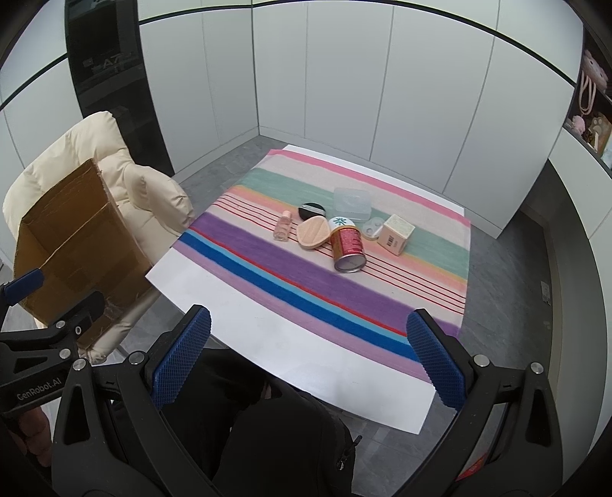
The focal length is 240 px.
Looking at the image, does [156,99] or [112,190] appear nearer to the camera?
[112,190]

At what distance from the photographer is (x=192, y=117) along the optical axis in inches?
44.37

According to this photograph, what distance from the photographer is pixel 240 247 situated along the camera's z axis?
0.431 metres

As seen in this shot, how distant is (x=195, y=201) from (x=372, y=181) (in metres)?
1.009

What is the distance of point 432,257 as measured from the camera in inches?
16.77

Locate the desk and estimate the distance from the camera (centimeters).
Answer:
[267,336], 33.0 centimeters

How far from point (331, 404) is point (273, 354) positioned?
111mm

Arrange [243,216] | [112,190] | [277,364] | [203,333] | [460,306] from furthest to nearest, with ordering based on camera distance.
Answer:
[112,190] > [243,216] > [460,306] > [277,364] > [203,333]

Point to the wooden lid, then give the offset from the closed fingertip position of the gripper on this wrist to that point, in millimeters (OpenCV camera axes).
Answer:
(313, 232), offset (11, -53, 301)

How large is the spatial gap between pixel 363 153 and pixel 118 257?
4.326ft

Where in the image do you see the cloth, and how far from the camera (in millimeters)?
(291, 268), 407 millimeters

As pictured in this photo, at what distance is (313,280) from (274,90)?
4.695ft

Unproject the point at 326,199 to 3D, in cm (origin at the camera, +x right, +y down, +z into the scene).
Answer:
(4.4, -9.5, 52.2)

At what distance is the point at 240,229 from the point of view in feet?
1.511

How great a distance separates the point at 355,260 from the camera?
377mm

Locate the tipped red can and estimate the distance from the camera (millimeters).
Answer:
[347,247], 373 millimeters

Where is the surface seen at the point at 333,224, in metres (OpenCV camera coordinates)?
(0.052, -0.033, 0.454)

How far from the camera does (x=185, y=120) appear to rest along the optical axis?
109.9 centimetres

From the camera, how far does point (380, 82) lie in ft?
3.072

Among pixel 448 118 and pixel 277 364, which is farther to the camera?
pixel 448 118

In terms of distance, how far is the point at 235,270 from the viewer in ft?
1.310
